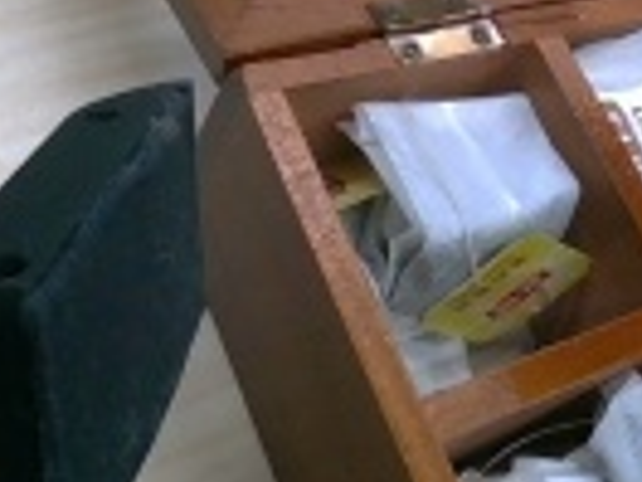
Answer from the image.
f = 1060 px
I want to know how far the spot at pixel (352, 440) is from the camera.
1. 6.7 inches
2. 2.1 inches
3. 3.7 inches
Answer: 1
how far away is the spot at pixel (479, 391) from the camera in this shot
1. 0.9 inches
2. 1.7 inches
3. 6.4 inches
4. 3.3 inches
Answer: 3
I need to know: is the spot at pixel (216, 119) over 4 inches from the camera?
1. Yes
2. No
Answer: 1
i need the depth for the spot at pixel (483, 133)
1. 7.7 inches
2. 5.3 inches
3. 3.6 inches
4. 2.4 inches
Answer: 1
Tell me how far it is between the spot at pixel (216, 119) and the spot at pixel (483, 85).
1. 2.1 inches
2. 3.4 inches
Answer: 1
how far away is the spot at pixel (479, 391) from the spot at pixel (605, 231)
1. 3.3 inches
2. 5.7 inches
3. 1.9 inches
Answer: 3
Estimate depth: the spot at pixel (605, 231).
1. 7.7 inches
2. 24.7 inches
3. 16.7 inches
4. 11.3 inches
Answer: 1
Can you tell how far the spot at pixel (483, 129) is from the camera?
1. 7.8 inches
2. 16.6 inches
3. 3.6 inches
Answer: 1
